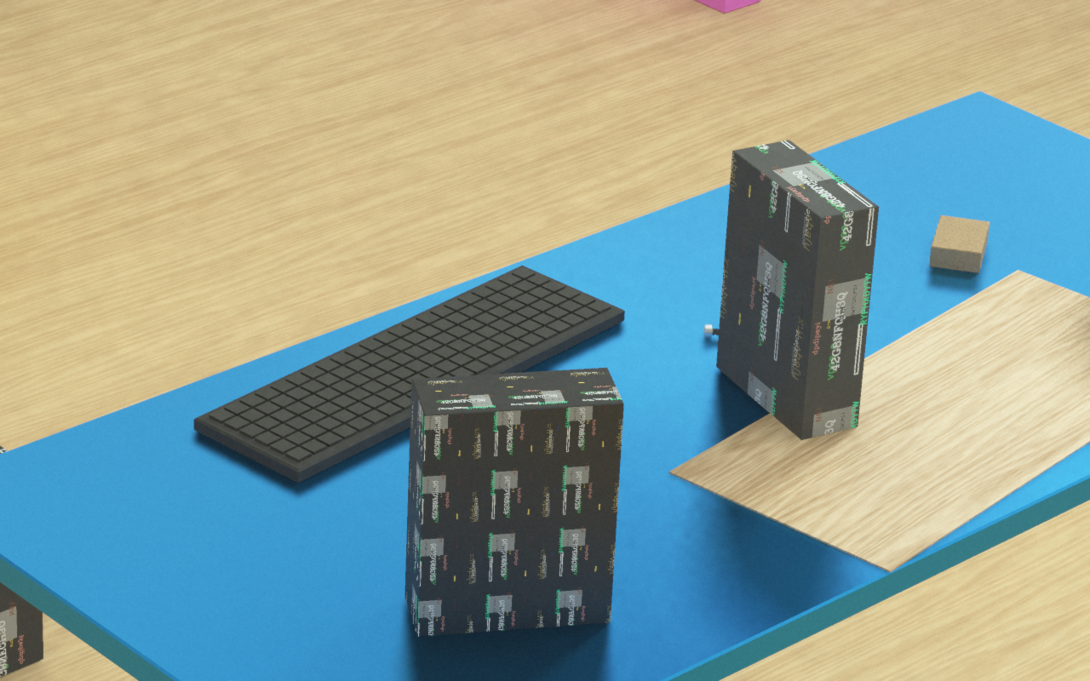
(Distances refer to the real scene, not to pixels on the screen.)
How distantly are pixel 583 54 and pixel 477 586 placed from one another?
3.236 metres

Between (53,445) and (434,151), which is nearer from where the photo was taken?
(53,445)

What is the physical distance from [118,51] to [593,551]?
3236 millimetres

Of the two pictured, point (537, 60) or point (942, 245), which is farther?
point (537, 60)

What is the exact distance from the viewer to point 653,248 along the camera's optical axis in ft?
11.755

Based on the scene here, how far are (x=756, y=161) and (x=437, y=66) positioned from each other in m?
2.818

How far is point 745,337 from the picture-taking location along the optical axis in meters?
3.306

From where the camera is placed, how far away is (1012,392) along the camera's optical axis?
131.83 inches

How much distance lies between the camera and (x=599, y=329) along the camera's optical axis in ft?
11.204

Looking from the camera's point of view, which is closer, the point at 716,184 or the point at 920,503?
the point at 920,503

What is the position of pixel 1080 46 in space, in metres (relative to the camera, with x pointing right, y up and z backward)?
(0.911, 0.501, -6.219)

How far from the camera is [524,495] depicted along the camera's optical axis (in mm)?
2899

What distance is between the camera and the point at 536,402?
9.425 ft

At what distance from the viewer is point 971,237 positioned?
11.755 ft

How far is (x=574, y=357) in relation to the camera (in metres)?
3.376

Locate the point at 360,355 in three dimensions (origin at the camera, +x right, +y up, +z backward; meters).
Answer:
(-0.168, -0.014, -3.325)

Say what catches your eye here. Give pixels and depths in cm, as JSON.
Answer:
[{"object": "box", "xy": [512, 500], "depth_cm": 289.9}]

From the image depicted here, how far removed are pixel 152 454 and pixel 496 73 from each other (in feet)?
9.477
